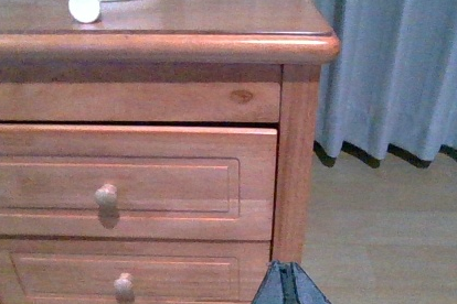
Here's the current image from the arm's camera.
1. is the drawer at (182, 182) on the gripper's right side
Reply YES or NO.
NO
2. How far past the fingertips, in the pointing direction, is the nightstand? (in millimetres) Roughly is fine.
roughly 361 millimetres
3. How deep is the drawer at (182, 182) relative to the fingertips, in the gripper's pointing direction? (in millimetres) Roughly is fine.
roughly 358 millimetres
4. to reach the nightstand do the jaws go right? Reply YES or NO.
NO
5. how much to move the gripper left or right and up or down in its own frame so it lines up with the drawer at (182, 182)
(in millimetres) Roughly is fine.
left 81 millimetres and down 185 millimetres
